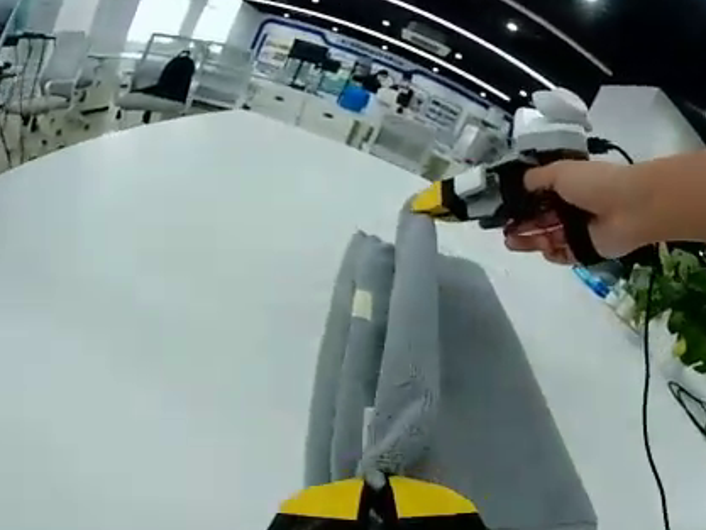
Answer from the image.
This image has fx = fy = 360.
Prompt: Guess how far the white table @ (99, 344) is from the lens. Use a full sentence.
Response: From the look of it, the white table @ (99, 344) is 16.0 cm from the camera.

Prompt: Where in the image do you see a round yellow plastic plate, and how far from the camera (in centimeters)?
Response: I don't see the round yellow plastic plate anywhere in the frame.

